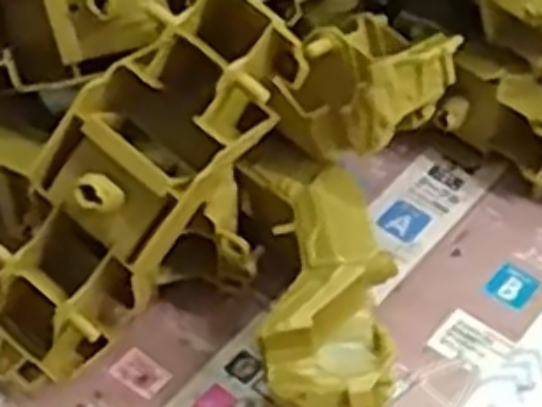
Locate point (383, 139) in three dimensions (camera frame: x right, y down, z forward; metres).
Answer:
(0.044, -0.025, 0.433)

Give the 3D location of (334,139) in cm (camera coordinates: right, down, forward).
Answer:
(2.6, -2.6, 45.0)

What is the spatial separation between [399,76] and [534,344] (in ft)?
0.431

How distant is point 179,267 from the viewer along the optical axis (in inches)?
18.54

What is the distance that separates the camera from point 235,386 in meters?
0.456

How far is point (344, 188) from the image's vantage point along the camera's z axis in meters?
0.448

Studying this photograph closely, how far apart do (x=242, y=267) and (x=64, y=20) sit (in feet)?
0.399

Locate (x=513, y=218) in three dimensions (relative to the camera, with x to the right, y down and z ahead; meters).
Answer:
(0.112, 0.007, 0.508)

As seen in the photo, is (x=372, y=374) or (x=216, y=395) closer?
(x=372, y=374)

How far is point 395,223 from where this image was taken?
1.670ft

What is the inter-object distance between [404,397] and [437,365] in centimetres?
2.1

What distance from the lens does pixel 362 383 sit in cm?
40.0

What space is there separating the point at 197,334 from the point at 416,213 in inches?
4.71

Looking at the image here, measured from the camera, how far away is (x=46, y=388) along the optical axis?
1.483ft

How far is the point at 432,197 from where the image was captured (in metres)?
0.520

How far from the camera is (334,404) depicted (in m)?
0.390

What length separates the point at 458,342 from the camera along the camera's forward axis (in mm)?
464

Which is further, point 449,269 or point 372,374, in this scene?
point 449,269

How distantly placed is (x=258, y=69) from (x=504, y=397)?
0.167 m

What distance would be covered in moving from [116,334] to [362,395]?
128 millimetres

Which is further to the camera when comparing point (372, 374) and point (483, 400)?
point (483, 400)
